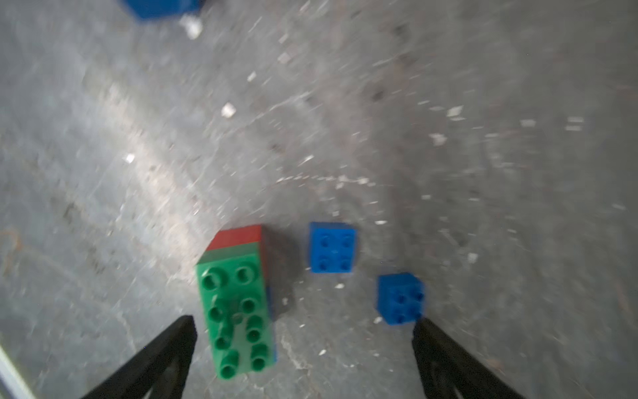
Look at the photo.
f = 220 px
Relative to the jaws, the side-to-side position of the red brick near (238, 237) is 4.6 cm to the left.
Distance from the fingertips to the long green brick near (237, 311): 4.4 cm.
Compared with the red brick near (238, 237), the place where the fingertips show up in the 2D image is lower.
